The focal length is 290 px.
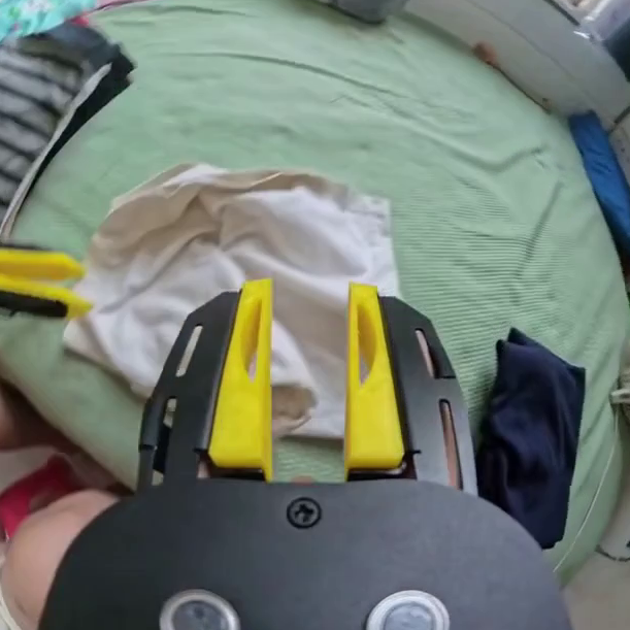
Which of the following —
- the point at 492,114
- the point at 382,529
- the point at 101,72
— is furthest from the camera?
the point at 492,114

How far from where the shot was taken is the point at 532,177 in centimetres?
51.9

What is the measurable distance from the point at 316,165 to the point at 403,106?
30.5cm

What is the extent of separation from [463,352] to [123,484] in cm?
43.6

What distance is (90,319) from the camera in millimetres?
260

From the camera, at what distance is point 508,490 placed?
0.268 meters

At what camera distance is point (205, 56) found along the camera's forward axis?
1.317 feet

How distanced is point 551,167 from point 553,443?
722 mm

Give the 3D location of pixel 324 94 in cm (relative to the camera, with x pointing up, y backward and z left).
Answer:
(39.9, -43.0, -1.7)

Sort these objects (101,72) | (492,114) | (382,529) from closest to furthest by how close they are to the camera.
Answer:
(382,529), (101,72), (492,114)

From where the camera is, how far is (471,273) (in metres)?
0.375

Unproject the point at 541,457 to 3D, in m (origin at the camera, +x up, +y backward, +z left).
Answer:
(-0.189, -0.278, -0.290)

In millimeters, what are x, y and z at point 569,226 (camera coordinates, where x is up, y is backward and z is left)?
(199, -504, -608)

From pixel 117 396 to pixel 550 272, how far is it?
0.699 meters

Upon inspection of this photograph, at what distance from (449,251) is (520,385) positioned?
0.204m

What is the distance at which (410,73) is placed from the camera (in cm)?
54.8

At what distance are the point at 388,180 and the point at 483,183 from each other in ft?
0.723

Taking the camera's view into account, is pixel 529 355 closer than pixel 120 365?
No

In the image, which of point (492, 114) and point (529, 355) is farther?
point (492, 114)

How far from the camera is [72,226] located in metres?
0.286

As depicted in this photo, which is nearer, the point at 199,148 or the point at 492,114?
the point at 199,148

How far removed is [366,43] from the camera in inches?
22.15

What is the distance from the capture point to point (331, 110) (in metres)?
0.416
